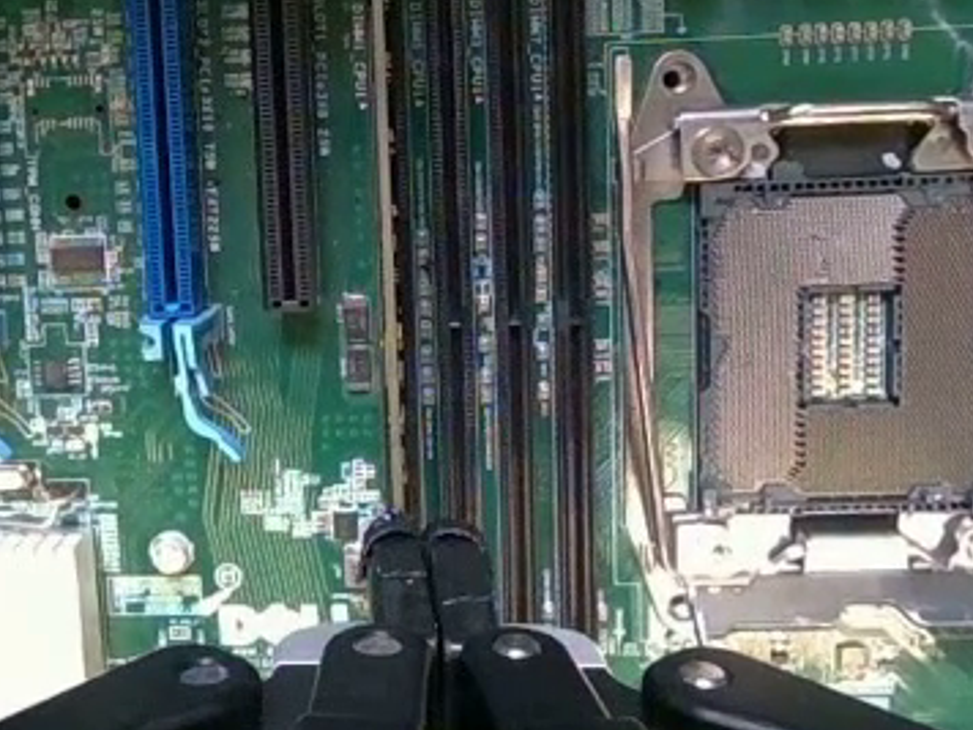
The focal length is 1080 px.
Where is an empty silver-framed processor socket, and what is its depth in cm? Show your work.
Position in the image: (848, 321)
Endpoints: (847, 105), (856, 573)
Span in pixels = √((856 - 847)² + (573 - 105)²) = 468 px
True span ≈ 8.1 cm
Depth = focal length · true span / span in pixels = 1080 · 8.1 / 468 = 18.7 cm
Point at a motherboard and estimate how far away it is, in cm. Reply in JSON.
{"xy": [143, 515], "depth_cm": 20.0}
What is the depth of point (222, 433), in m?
0.181
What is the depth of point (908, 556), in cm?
18.5
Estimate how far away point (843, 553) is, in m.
0.186
